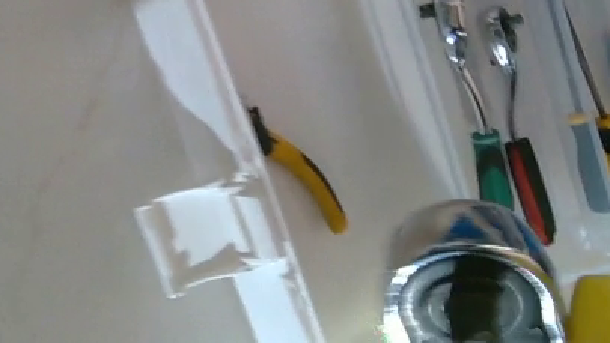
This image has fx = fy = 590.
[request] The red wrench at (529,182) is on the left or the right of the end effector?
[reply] Right
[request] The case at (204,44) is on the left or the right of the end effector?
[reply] Left
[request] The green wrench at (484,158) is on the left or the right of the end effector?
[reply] Right
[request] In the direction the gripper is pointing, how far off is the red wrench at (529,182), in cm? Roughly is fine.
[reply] About 23cm
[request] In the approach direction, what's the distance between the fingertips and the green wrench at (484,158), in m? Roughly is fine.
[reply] About 0.21m
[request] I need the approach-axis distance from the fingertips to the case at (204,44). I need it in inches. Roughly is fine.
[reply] About 7in
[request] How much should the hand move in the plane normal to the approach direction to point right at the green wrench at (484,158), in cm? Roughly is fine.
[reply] 12cm right, 11cm down
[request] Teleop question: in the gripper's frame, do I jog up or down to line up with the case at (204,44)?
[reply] Down
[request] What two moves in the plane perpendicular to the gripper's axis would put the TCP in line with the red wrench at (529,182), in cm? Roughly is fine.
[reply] 16cm right, 13cm down
